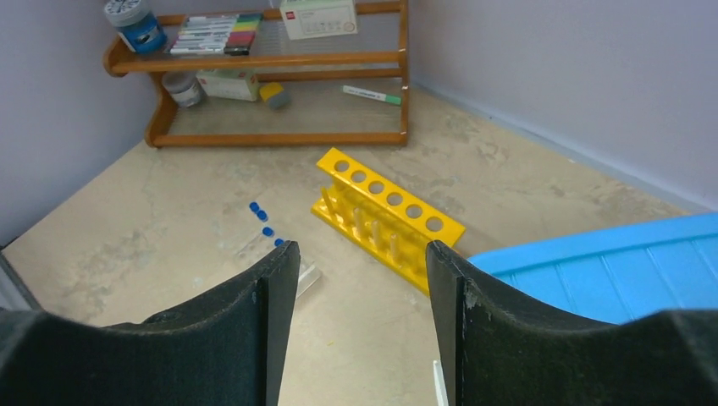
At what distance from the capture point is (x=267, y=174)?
65.0 centimetres

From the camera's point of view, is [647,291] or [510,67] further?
[510,67]

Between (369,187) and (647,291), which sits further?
(369,187)

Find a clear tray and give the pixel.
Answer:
(309,278)

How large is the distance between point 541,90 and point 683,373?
2.059 feet

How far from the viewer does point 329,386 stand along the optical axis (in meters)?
0.465

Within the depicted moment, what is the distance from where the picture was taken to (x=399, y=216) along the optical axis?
0.476m

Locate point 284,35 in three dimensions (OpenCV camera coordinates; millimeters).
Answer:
(-132, -281, 594)

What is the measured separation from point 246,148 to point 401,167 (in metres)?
0.294

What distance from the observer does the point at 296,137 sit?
65.6cm

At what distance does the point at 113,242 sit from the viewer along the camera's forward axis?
0.612m

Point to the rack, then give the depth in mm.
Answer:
(388, 213), 491 mm

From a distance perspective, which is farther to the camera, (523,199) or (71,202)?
(71,202)

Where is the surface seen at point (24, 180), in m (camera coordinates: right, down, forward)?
(-0.586, -0.047, 0.620)

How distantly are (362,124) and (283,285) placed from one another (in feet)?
1.934

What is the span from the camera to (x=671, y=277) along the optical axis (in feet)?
1.017

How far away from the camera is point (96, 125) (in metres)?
0.669

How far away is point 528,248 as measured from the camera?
32.9 centimetres

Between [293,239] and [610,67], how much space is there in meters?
0.511
